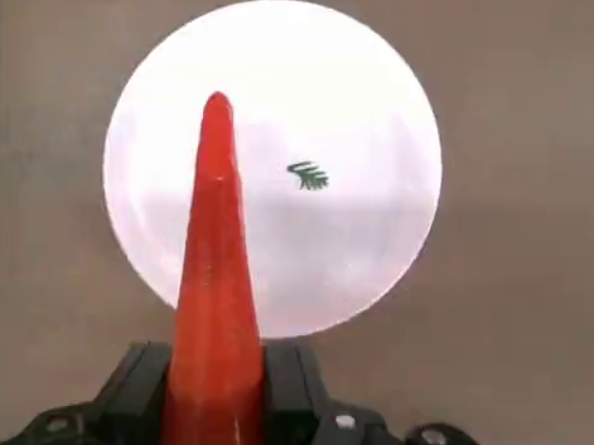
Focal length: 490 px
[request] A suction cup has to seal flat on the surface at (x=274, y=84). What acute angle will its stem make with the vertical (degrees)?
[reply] 5
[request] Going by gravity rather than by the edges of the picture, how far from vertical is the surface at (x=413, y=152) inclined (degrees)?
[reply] 66
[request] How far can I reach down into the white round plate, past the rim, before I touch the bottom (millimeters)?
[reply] 13
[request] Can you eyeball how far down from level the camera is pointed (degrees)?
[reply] 79
